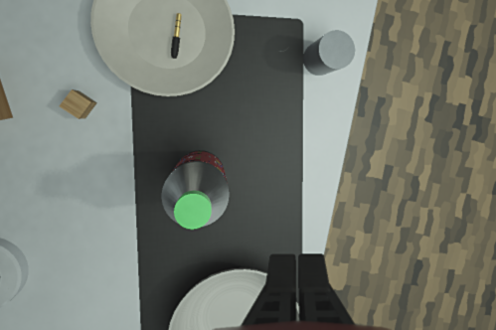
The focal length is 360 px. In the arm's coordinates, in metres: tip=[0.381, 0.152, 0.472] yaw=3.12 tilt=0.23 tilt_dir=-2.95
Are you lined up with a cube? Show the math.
Cube: pixel (78, 104)
Spot straight below the gripper: (232, 155)
Error right in the image ≈ -0.182 m
Error up in the image ≈ 0.070 m
Image right, in the arm's axes = (cos(yaw), sin(yaw)) = (cos(3.12), sin(3.12)) = (-1.000, 0.022)
Image up, in the arm's axes = (-sin(yaw), cos(yaw)) = (-0.022, -1.000)
Move = error right × image right + error up × image up = -0.182 × (-1.000, 0.022) + 0.070 × (-0.022, -1.000) = (0.180, -0.074) m
Target = tip + move = (0.381, 0.152) + (0.180, -0.074) = (0.561, 0.078) m
Length of the move = √(0.180² + (-0.074)²) = 0.195 m
Lined up (within 0.02 m)? 0.195 ≥ 0.02, so no
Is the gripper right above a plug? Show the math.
Plug: pixel (176, 37)
Spot straight below the gripper: (232, 155)
Error right in the image ≈ -0.067 m
Error up in the image ≈ 0.155 m
Image right, in the arm's axes = (cos(yaw), sin(yaw)) = (cos(3.12), sin(3.12)) = (-1.000, 0.022)
Image up, in the arm's axes = (-sin(yaw), cos(yaw)) = (-0.022, -1.000)
Move = error right × image right + error up × image up = -0.067 × (-1.000, 0.022) + 0.155 × (-0.022, -1.000) = (0.064, -0.156) m
Target = tip + move = (0.381, 0.152) + (0.064, -0.156) = (0.445, -0.004) m
Length of the move = √(0.064² + (-0.156)²) = 0.169 m
Lined up (within 0.02 m)? 0.169 ≥ 0.02, so no
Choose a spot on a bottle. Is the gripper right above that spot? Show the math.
Bottle: pixel (197, 182)
Spot straight below the gripper: (232, 155)
Error right in the image ≈ -0.042 m
Error up in the image ≈ -0.005 m
Image right, in the arm's axes = (cos(yaw), sin(yaw)) = (cos(3.12), sin(3.12)) = (-1.000, 0.022)
Image up, in the arm's axes = (-sin(yaw), cos(yaw)) = (-0.022, -1.000)
Move = error right × image right + error up × image up = -0.042 × (-1.000, 0.022) + (-0.005) × (-0.022, -1.000) = (0.042, 0.004) m
Target = tip + move = (0.381, 0.152) + (0.042, 0.004) = (0.423, 0.156) m
Length of the move = √(0.042² + 0.004²) = 0.042 m
Lined up (within 0.02 m)? 0.042 ≥ 0.02, so no
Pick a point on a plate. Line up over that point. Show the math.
Plate: pixel (149, 30)
Spot straight below the gripper: (232, 155)
Error right in the image ≈ -0.101 m
Error up in the image ≈ 0.164 m
Image right, in the arm's axes = (cos(yaw), sin(yaw)) = (cos(3.12), sin(3.12)) = (-1.000, 0.022)
Image up, in the arm's axes = (-sin(yaw), cos(yaw)) = (-0.022, -1.000)
Move = error right × image right + error up × image up = -0.101 × (-1.000, 0.022) + 0.164 × (-0.022, -1.000) = (0.097, -0.166) m
Target = tip + move = (0.381, 0.152) + (0.097, -0.166) = (0.478, -0.014) m
Length of the move = √(0.097² + (-0.166)²) = 0.192 m
Lined up to begin with (within 0.02 m)? 0.192 ≥ 0.02, so no
